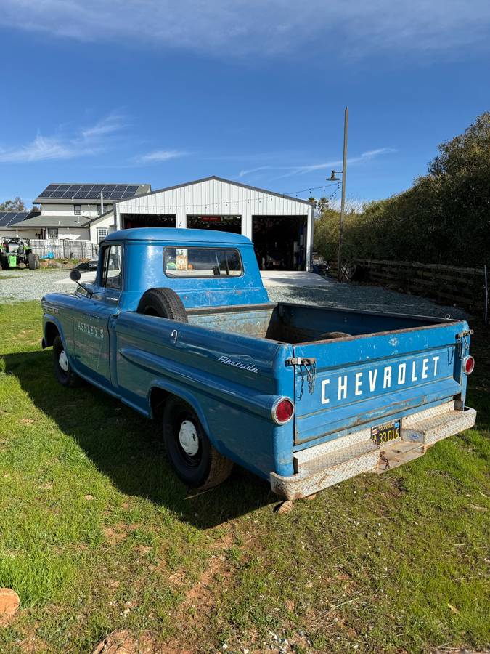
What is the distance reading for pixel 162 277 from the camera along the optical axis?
482 centimetres

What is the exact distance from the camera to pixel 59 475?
365 cm

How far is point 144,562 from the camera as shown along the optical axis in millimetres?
2711

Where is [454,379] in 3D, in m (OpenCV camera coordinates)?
(1.70, 0.43, 3.67)

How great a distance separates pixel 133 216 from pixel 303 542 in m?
30.6

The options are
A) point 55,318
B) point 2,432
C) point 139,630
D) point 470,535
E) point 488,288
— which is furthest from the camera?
point 488,288

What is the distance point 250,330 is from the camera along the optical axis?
507 cm

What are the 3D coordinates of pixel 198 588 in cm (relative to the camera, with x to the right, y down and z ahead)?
(-26, 145, 253)

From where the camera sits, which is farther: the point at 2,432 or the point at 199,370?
the point at 2,432

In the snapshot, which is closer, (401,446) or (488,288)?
(401,446)

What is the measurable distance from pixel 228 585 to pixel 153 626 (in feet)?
1.54

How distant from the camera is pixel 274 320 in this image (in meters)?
5.28

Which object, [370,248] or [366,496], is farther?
[370,248]

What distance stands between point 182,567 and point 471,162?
1481 centimetres

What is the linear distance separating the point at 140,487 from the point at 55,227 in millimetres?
50885

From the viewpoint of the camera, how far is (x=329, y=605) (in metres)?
2.42

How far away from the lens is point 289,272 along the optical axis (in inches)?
1166

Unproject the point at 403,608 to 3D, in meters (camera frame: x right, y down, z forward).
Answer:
(0.83, 1.48, 2.39)

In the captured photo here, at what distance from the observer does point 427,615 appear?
233cm

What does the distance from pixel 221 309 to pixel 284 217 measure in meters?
27.7

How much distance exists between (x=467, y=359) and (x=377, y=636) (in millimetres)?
2250

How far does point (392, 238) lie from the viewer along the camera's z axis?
20.4 metres

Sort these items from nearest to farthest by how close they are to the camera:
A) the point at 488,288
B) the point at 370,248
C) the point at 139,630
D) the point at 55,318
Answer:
the point at 139,630, the point at 55,318, the point at 488,288, the point at 370,248
